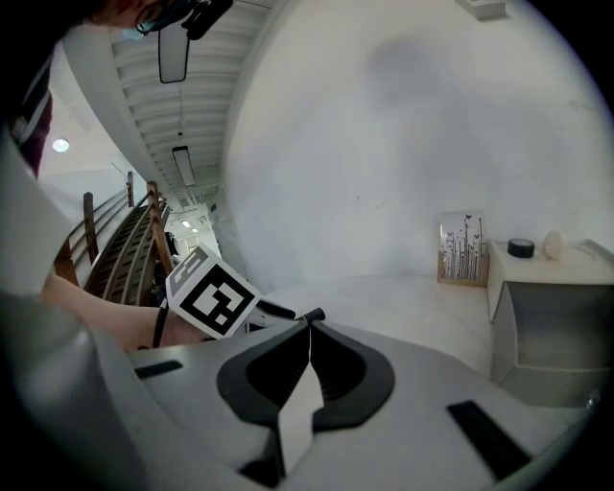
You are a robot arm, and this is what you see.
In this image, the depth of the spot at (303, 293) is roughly 38.6 cm.
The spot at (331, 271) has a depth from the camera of 58.8 cm.
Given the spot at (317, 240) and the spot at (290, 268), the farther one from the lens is the spot at (290, 268).
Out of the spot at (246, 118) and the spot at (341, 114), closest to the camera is the spot at (341, 114).
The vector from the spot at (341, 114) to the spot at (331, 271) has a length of 55.5 cm.
